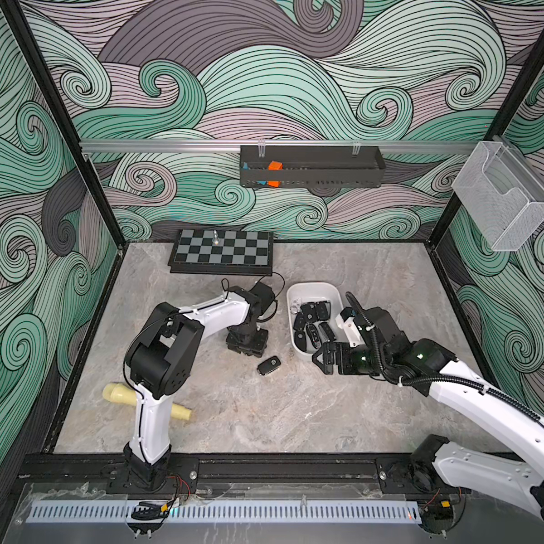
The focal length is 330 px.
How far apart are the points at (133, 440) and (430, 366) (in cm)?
55.2
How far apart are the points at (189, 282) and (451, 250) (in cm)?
93.0
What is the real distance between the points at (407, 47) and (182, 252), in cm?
86.5
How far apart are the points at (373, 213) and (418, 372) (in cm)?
76.8
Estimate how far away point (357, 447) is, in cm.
79.2
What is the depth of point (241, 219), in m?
1.198
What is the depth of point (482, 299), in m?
1.015
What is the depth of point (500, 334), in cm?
93.8
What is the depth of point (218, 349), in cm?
95.8
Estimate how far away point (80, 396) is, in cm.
86.6
